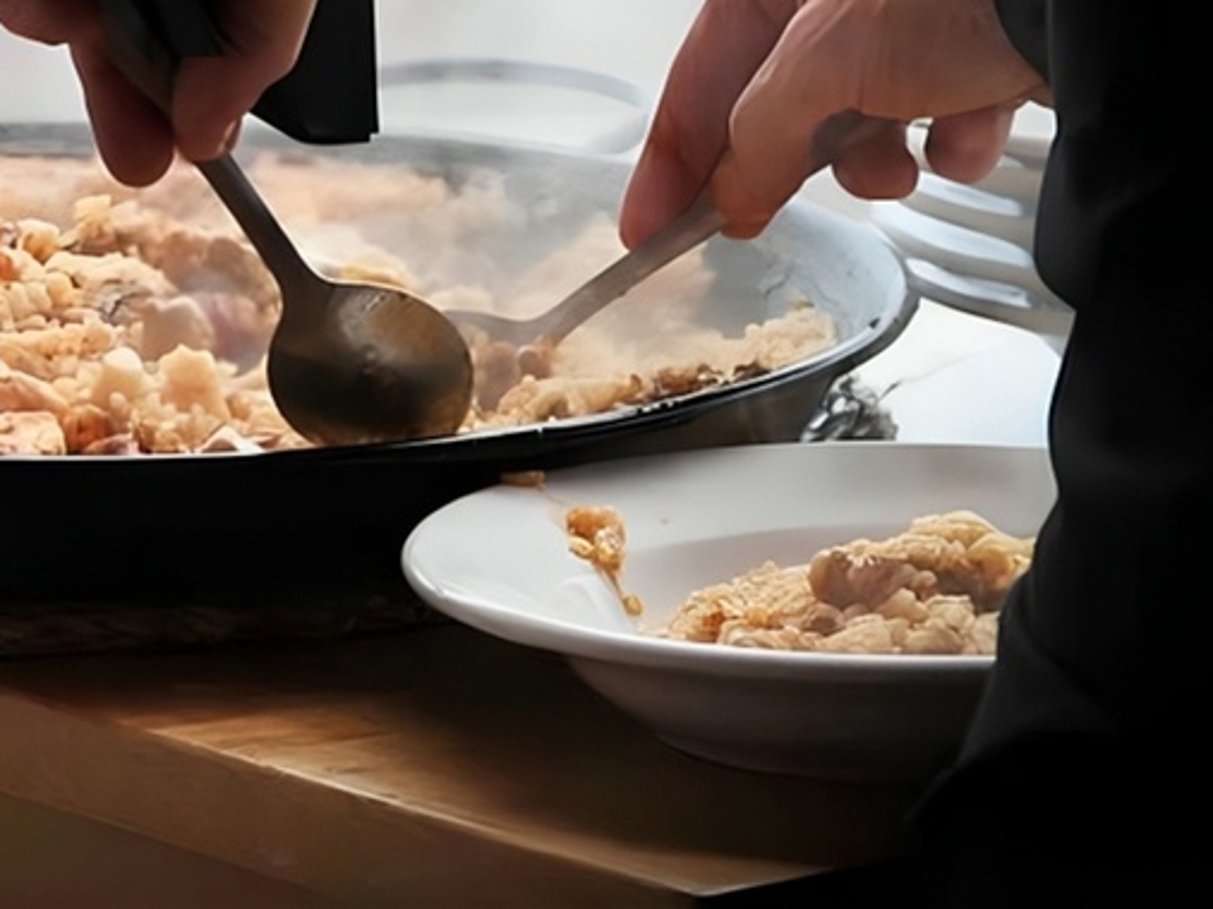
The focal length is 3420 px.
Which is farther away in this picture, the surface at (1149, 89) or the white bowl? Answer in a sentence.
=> That's the white bowl.
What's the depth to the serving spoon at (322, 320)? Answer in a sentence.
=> I'd estimate 1.115 m.
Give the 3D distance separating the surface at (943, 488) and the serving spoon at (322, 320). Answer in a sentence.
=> They're about 0.208 m apart.
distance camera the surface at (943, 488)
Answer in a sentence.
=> I'd say 1.036 m.
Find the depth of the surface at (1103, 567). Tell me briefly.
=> 0.778 m.
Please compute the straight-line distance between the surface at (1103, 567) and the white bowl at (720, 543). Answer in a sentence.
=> They're about 0.245 m apart.
